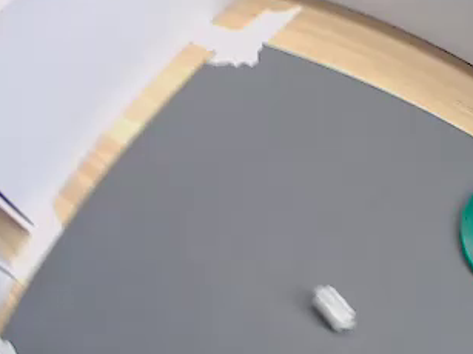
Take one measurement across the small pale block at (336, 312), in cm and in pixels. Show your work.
Real size ≈ 3.3 cm
Edges: (314, 288), (351, 328)
Apparent size = √((351 - 314)² + (328 - 288)²) = 54 px
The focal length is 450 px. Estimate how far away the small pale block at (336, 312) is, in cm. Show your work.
Distance from the camera = focal length · real size / apparent size = 450 · 3.3 / 54 = 27.5 cm
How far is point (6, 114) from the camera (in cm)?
22.1
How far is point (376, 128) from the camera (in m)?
0.332
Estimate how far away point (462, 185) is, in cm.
30.8
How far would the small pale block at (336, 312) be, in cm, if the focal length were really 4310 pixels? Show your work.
Distance from the camera = focal length · real size / apparent size = 4310 · 3.3 / 54 = 263.4 cm
